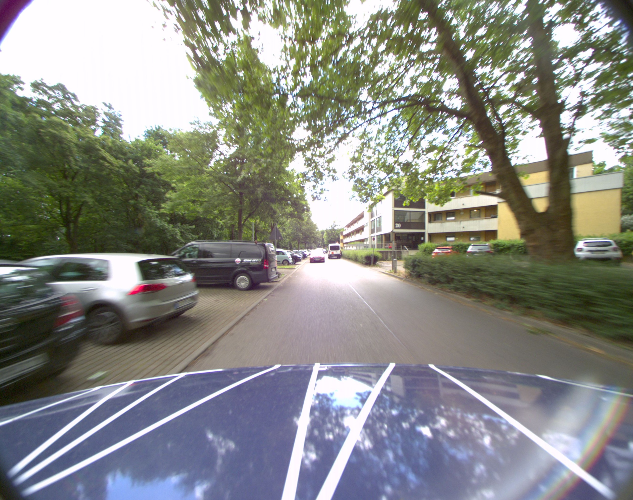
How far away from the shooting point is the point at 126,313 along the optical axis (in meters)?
3.50

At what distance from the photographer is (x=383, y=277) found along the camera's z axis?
12.3 m

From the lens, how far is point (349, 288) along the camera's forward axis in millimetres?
9468

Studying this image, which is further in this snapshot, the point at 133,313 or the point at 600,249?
the point at 600,249

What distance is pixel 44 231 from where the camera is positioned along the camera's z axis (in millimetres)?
16494

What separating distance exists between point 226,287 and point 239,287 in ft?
2.02

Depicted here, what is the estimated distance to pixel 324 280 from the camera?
12173 millimetres

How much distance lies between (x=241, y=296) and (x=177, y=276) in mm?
3751

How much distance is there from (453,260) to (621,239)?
19317 millimetres

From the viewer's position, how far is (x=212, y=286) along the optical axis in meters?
8.44

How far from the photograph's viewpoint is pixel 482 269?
5.72m

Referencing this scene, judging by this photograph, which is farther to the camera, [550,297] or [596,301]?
[550,297]

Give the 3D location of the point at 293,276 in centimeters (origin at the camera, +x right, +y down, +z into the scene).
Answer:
(-152, 155, 1414)

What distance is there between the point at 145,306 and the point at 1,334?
1.64 m

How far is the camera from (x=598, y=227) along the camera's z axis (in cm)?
1835

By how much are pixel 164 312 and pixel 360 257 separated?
60.6ft

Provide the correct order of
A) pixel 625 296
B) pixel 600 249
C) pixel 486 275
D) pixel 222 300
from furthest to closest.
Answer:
1. pixel 600 249
2. pixel 222 300
3. pixel 486 275
4. pixel 625 296

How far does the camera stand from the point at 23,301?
2.36 meters

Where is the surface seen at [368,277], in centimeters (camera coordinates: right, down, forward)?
(295, 144, 1289)

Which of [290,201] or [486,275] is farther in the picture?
[290,201]

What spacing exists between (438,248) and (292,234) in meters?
27.1

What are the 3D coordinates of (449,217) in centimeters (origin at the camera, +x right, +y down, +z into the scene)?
(1709, -458, 2879)

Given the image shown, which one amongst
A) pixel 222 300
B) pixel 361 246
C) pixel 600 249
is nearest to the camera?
pixel 222 300
